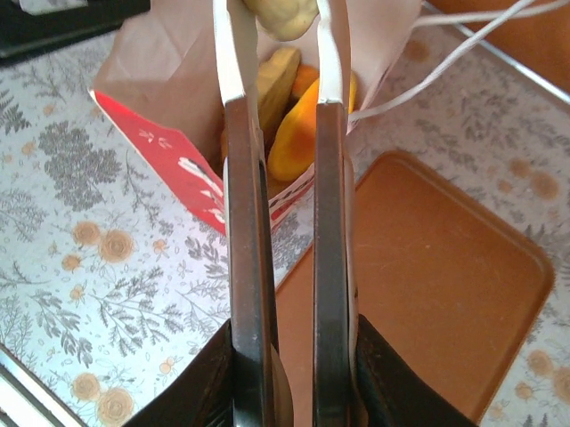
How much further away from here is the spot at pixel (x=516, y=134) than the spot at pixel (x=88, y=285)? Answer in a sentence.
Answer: The spot at pixel (x=516, y=134) is 7.7 cm farther back.
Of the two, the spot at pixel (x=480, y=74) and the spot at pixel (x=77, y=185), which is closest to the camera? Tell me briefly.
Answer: the spot at pixel (x=77, y=185)
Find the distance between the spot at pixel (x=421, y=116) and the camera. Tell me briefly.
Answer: 48.4 cm.
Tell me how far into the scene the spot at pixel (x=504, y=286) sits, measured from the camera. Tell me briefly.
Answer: Close to 42.9 cm.
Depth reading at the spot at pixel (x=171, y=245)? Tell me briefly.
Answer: 42.4 cm, roughly.
